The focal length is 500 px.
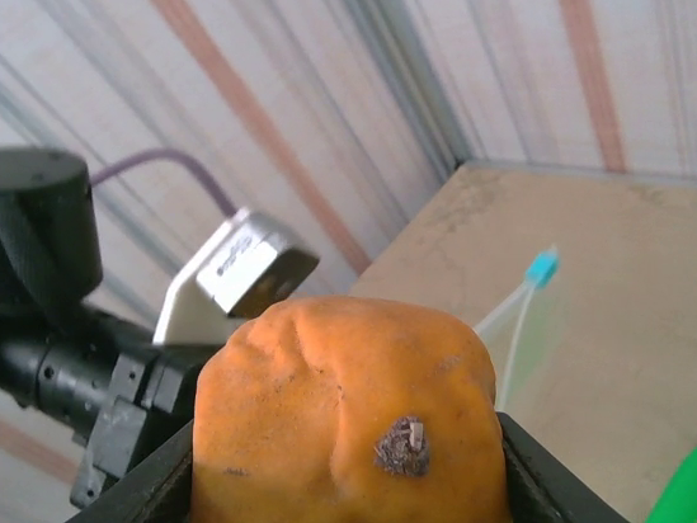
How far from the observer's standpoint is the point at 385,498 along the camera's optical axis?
72mm

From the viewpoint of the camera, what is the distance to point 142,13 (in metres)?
0.61

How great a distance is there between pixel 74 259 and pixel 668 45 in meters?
0.58

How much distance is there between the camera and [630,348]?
476 mm

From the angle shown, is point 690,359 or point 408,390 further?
point 690,359

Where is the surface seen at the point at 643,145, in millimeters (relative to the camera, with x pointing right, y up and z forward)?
(364, 144, 620)

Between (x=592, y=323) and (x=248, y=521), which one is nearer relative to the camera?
(x=248, y=521)

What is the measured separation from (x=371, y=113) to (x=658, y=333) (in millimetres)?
524

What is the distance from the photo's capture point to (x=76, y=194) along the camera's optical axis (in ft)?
0.69

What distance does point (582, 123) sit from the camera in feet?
2.18

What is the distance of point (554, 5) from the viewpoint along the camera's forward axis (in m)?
0.57

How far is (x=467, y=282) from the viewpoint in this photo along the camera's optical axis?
65.5 cm

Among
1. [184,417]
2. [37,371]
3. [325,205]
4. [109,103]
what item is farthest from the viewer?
[325,205]

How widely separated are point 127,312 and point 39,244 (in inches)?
20.13

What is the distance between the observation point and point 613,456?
41.7 cm

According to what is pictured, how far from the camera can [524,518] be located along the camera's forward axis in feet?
0.24

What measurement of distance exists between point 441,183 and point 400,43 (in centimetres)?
25.2

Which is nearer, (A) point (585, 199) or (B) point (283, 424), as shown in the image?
(B) point (283, 424)

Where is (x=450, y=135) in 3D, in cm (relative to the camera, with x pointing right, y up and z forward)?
(17.6, 21.9, 87.1)

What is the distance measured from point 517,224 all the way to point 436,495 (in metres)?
0.66

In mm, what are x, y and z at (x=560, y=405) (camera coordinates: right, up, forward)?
(202, -137, 473)

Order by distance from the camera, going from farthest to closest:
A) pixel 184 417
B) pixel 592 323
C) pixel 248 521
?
pixel 592 323 > pixel 184 417 > pixel 248 521
